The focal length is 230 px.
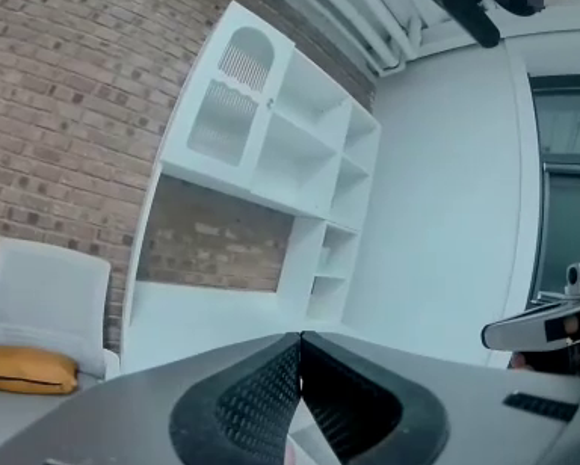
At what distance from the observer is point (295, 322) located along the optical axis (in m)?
0.983

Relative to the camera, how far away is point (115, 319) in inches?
30.54

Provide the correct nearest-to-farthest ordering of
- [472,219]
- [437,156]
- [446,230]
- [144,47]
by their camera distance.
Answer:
[144,47]
[472,219]
[446,230]
[437,156]

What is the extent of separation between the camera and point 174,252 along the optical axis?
907mm

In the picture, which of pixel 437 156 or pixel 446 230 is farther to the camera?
pixel 437 156

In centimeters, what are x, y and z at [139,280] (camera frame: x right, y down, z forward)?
(-60.8, 19.6, 82.9)

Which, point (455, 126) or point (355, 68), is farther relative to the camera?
point (355, 68)

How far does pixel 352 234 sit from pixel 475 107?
3.599 ft

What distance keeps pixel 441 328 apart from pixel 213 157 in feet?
4.227

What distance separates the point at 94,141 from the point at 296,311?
3.555ft

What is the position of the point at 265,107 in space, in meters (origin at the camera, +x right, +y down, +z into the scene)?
(-0.088, -0.431, 0.728)

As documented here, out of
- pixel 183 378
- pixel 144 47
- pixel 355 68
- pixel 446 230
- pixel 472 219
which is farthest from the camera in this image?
pixel 355 68

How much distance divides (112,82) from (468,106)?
6.006 feet

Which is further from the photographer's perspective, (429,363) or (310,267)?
(310,267)

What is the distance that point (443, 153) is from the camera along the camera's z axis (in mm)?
1159

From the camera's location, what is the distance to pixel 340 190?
1.284 metres

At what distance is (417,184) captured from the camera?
1.252 metres

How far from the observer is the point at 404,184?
4.334 feet

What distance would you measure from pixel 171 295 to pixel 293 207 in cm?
59.5

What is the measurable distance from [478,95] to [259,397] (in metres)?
1.740

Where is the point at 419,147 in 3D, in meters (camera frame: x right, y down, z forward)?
(0.821, -0.542, 1.280)

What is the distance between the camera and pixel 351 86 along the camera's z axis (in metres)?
1.455

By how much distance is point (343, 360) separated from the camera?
0.075 meters
